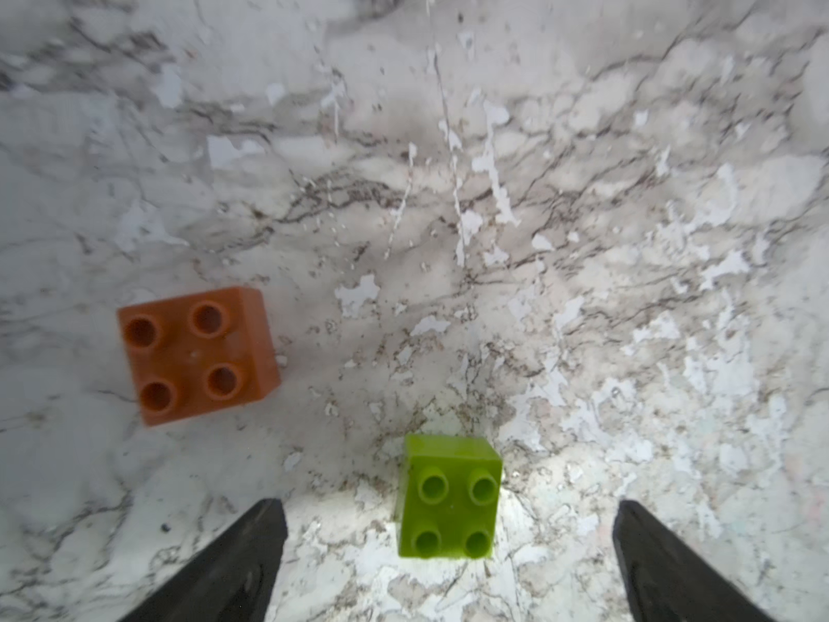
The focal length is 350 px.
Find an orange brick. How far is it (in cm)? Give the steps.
Position in the image: (195, 356)
Edge pixels: (187, 295), (213, 411)
Size in pixels = √((213 − 187)² + (411 − 295)²) = 119 px
True size ≈ 3.1 cm
Depth = focal length × true size / size in pixels = 350 × 3.1 / 119 = 9.1 cm
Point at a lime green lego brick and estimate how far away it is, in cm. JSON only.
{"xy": [449, 506], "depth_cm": 10.9}
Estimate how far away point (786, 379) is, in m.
0.16
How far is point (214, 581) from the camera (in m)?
0.07
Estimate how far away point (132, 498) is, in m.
0.11
